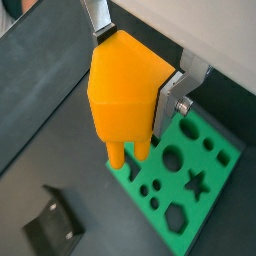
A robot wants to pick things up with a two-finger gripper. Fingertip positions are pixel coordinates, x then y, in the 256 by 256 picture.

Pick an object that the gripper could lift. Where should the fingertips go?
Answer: [[58, 216], [72, 201]]

